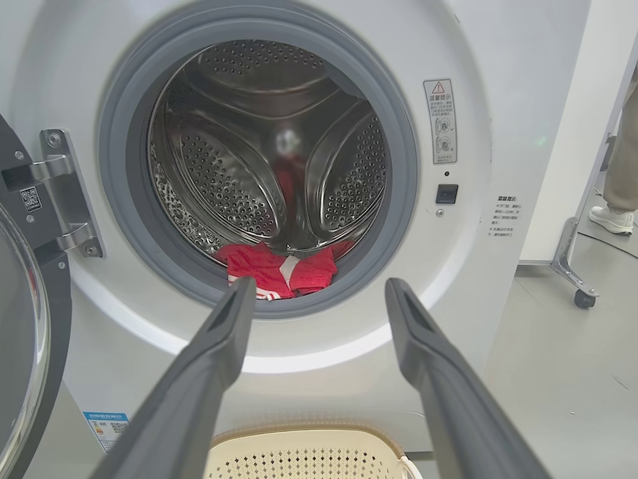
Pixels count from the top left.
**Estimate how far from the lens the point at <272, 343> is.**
roughly 45.4 cm

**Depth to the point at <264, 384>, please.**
roughly 45.4 cm

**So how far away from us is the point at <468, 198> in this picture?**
roughly 36.2 cm

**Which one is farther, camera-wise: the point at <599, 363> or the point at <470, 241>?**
the point at <599, 363>

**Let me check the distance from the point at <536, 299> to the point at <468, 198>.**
roughly 89.6 cm

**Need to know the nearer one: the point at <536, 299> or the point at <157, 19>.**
the point at <157, 19>

